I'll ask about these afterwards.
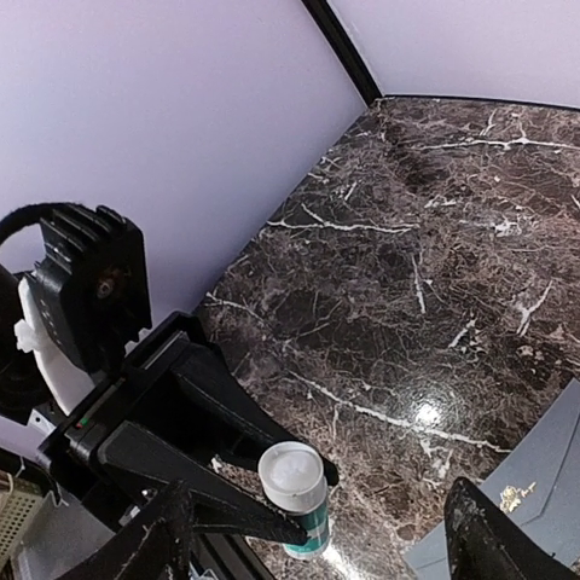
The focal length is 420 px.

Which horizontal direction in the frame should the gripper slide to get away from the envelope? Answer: left
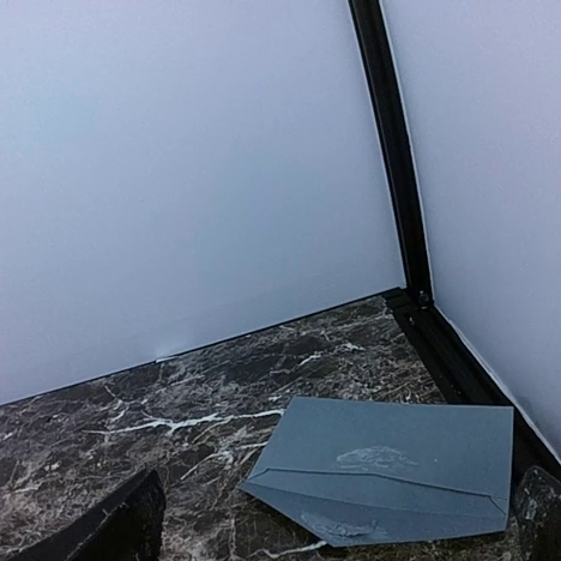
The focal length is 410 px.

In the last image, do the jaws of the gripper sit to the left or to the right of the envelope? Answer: left
